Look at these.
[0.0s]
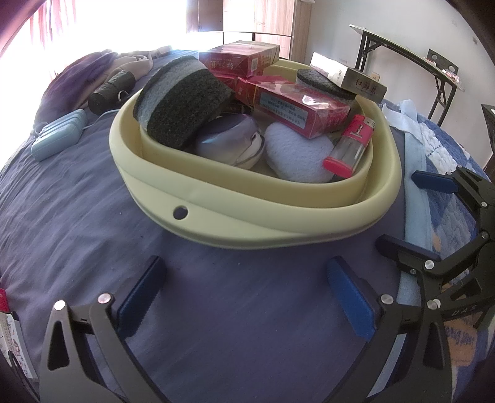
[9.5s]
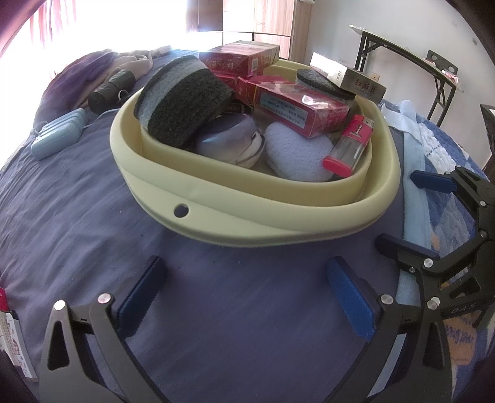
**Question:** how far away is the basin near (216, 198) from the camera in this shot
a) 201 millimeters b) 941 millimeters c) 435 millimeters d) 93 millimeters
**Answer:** d)

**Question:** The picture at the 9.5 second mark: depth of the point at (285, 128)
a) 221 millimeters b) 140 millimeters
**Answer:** b)

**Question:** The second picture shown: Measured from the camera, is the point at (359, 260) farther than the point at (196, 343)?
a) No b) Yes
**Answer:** b)

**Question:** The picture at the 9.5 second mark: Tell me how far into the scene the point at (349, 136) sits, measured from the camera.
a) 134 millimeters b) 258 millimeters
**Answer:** a)

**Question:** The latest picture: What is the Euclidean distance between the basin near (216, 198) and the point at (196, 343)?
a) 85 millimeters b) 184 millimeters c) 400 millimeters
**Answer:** a)

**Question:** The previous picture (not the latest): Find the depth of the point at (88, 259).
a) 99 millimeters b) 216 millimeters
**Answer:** a)

